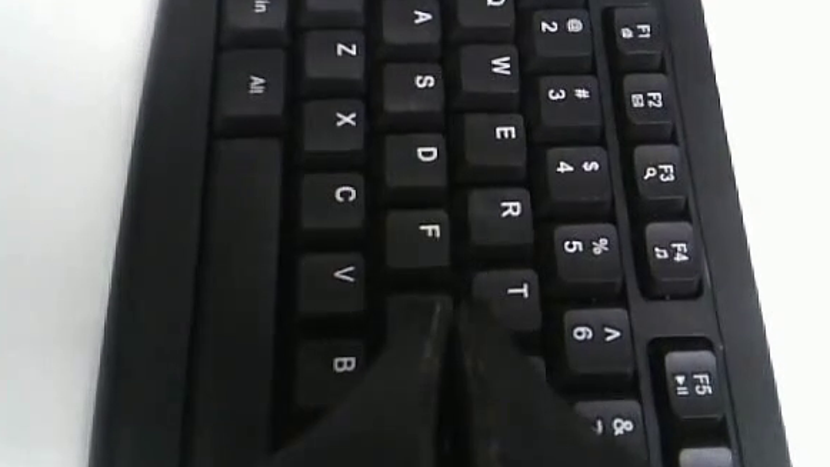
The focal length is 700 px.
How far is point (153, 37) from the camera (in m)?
0.181
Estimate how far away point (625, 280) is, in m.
0.158
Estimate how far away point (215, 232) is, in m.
0.158
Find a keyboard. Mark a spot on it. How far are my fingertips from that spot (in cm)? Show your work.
Where the fingertips would meet: at (449, 388), depth: about 12.0 cm
Keyboard: at (423, 90), depth: about 17.0 cm
Forward = object depth - fingertip depth = 17.0 - 12.0 = 5.0 cm
Right of the fingertips: about -0.6 cm
Down from the fingertips: about -5.8 cm
Total distance = sqrt(forward^2 + right^2 + down^2) = sqrt(5.0^2 + (-0.6)^2 + (-5.8)^2) = 7.7 cm
